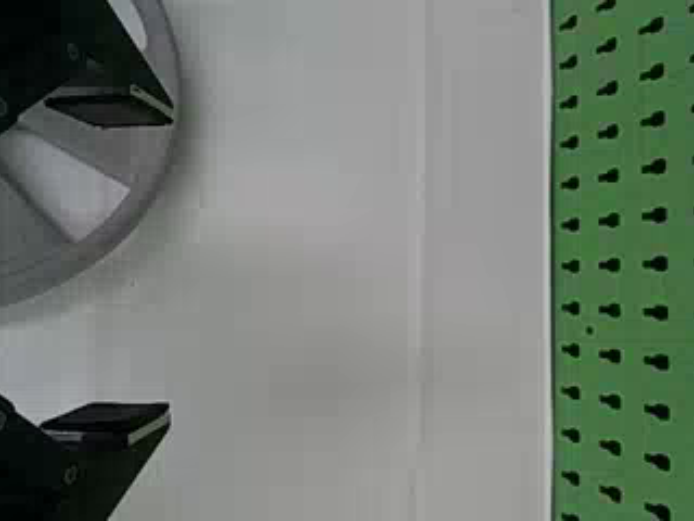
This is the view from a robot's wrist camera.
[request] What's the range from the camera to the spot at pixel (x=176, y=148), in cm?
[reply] 36.7 cm.
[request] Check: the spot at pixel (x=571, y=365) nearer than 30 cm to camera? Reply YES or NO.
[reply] NO.
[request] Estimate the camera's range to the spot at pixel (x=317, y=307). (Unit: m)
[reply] 0.411 m.
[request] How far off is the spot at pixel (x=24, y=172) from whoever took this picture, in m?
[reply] 0.318 m.
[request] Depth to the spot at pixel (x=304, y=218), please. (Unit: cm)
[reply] 41.0 cm.
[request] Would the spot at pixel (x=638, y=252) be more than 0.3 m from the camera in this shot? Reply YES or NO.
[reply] YES.
